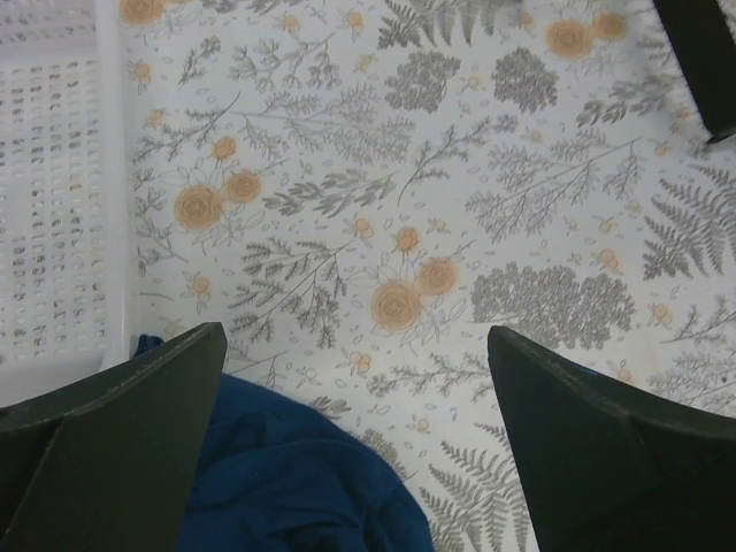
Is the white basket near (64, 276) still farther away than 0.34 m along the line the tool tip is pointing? no
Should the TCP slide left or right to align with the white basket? left
